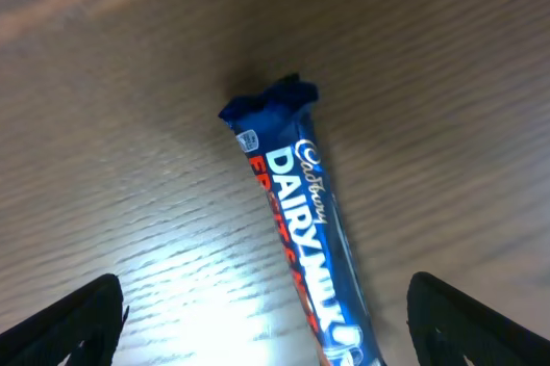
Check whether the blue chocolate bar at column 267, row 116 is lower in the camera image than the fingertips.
no
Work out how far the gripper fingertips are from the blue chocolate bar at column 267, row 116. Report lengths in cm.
6.3 centimeters
